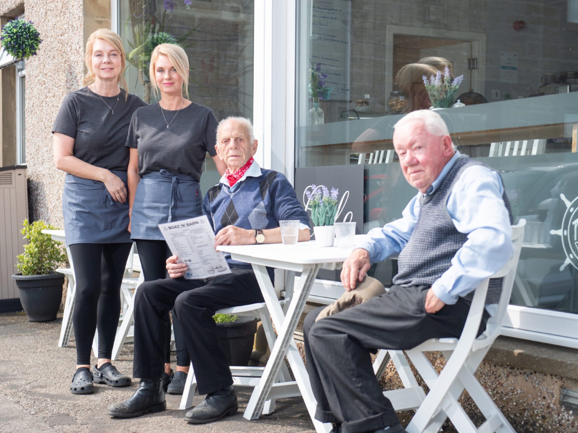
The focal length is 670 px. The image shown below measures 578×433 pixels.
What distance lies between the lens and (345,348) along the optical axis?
2.24 m

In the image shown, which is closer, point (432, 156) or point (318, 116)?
point (432, 156)

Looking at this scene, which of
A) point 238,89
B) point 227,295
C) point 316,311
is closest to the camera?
point 316,311

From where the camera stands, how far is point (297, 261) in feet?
8.49

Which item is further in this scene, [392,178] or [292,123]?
[292,123]

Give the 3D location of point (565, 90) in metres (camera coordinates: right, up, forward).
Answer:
(1.13, 0.52, 2.73)

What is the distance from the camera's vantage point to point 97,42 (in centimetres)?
370

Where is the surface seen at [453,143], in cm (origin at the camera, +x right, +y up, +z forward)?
(71, 31, 290)

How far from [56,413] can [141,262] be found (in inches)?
34.0

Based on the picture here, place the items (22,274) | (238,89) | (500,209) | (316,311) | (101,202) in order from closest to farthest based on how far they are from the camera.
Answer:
(500,209), (316,311), (101,202), (238,89), (22,274)

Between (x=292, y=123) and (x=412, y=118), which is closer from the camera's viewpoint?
(x=412, y=118)

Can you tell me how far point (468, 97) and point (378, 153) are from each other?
63 centimetres

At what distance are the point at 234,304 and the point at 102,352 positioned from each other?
3.61ft

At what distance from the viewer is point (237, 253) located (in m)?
2.95

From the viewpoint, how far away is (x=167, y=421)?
310cm

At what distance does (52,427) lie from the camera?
3.08 m

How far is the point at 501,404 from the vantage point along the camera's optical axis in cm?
283

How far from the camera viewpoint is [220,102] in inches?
191

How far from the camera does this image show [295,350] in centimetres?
294

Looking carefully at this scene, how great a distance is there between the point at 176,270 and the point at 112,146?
36.7 inches

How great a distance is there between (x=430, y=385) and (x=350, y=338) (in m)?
0.34

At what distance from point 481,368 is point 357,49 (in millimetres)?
1903

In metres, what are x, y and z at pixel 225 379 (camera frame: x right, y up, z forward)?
(-0.28, -0.73, 3.03)
